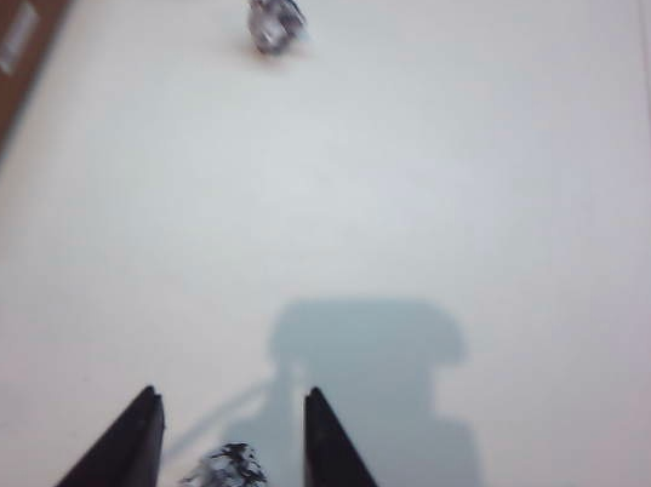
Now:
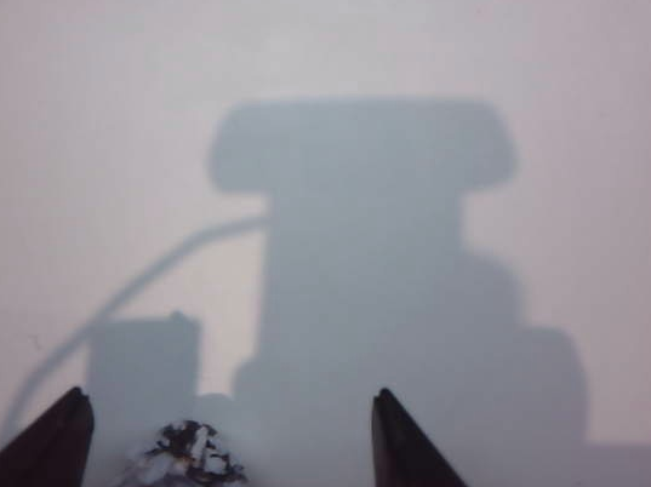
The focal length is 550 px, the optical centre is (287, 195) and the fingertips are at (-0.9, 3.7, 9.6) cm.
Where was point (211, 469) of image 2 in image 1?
[251, 469]
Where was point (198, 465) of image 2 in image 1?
[244, 465]
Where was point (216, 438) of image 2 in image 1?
[255, 454]
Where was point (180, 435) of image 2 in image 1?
[236, 446]
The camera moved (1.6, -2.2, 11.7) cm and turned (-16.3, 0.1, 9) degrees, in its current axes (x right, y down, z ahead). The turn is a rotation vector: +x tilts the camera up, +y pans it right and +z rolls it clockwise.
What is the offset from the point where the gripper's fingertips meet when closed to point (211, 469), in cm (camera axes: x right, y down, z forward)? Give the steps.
In image 1: (251, 469)
Lens distortion: small
Corrected for the turn = (251, 469) rotated by (16.3, -0.1, -9) degrees = (281, 296)
Shift in y = 296 - 469 = -173 px
Pixels from centre = 296 - 195 = 101 px
Depth = (focal length * move down - pixels from centre * move ahead) / shift = (550 * (-2.2) - 101 * 11.7) / (-173) = (-1210 - 1181.7) / (-173) = -2391.7 / (-173) = 13.8 cm
Right of the camera = (x - centre x) * depth / focal length = (211 - 287) * 13.8 / 550 = -1.9 cm
Down from the camera = (y - centre y) * depth / focal length = (469 - 195) * 13.8 / 550 = 6.9 cm
Offset = (right, down, depth) - fingertips = (-1.9, 6.9, 13.8) - (-0.9, 3.7, 9.6) = (-1.0, 3.2, 4.2) cm
Between the fingers? no
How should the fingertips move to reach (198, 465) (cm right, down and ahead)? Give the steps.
In image 1: (244, 465)
Lens distortion: small
Corrected for the turn = (244, 465) rotated by (16.3, -0.1, -9) degrees = (274, 294)
Shift in y = 294 - 465 = -171 px
Pixels from centre = 294 - 195 = 99 px
Depth = (focal length * move down - pixels from centre * move ahead) / shift = (550 * (-2.2) - 99 * 11.7) / (-171) = (-1210 - 1158.3) / (-171) = -2368.3 / (-171) = 13.8 cm
Right of the camera = (x - centre x) * depth / focal length = (198 - 287) * 13.8 / 550 = -2.2 cm
Down from the camera = (y - centre y) * depth / focal length = (465 - 195) * 13.8 / 550 = 6.8 cm
Offset = (right, down, depth) - fingertips = (-2.2, 6.8, 13.8) - (-0.9, 3.7, 9.6) = (-1.3, 3.1, 4.2) cm
Between the fingers? no
